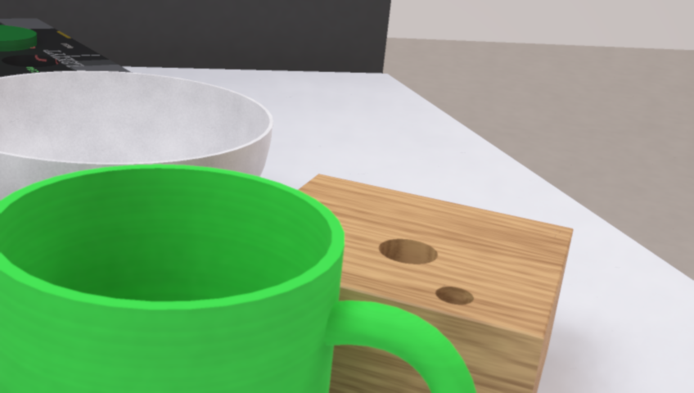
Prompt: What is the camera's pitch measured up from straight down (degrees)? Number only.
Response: 69

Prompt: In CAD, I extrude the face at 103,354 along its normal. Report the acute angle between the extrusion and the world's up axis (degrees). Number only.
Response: 90

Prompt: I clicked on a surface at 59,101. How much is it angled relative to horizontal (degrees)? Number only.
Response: 81

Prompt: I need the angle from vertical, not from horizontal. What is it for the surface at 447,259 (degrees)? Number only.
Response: 90

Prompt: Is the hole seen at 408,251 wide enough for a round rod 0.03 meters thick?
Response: no

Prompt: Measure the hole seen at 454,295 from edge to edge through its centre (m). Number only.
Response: 0.01

